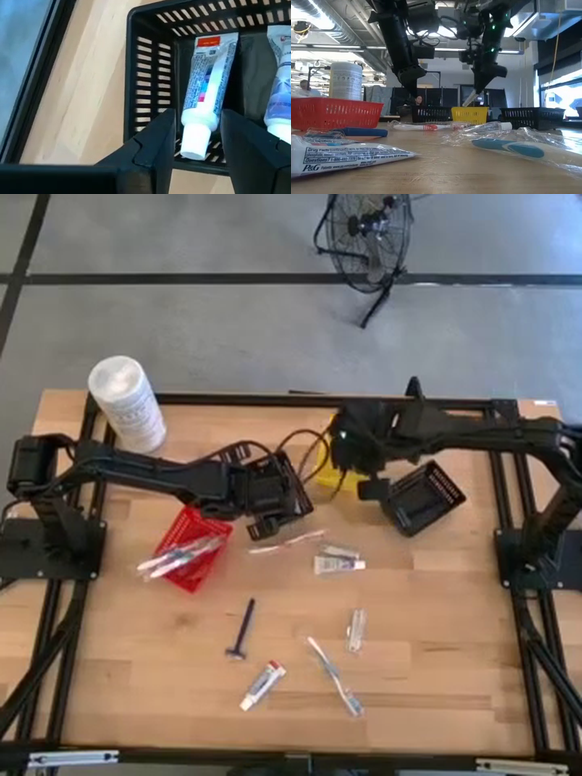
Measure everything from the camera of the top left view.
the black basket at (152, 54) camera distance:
192 mm.
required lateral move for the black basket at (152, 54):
Left.
